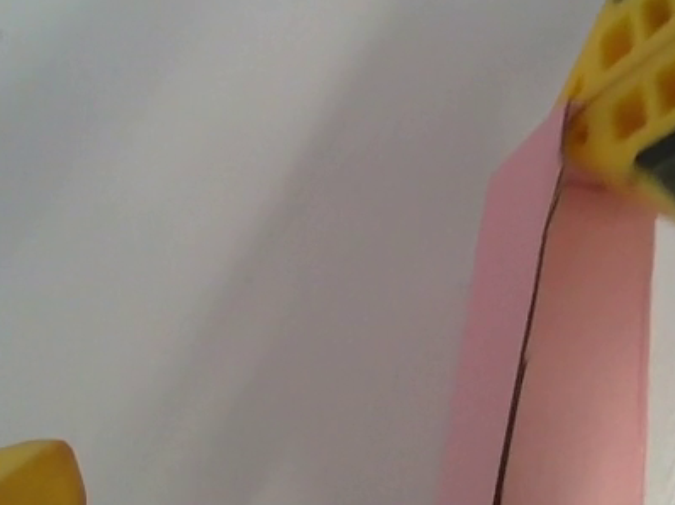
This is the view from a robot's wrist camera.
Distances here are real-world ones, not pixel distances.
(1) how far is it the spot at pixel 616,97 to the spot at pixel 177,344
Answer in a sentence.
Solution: The distance from the spot at pixel 616,97 to the spot at pixel 177,344 is 199 mm.
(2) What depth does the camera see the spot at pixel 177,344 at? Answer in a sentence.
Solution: The spot at pixel 177,344 has a depth from the camera of 278 mm.
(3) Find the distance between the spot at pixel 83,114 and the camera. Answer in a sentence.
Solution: From where the picture was taken, the spot at pixel 83,114 is about 312 mm away.
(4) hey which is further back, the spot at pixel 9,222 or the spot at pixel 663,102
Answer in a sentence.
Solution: Between the spot at pixel 663,102 and the spot at pixel 9,222, the one that lies farther from the camera is the spot at pixel 9,222.
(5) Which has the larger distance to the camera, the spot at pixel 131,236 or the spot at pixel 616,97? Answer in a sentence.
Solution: Checking the spot at pixel 131,236 against the spot at pixel 616,97, the farther from the camera turns out to be the spot at pixel 131,236.
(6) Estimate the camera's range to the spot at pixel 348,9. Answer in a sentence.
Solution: Measured from the camera, the spot at pixel 348,9 is 317 mm away.
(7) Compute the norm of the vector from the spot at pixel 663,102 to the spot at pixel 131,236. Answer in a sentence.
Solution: Taking depth into account, the spot at pixel 663,102 and the spot at pixel 131,236 are 226 mm apart.
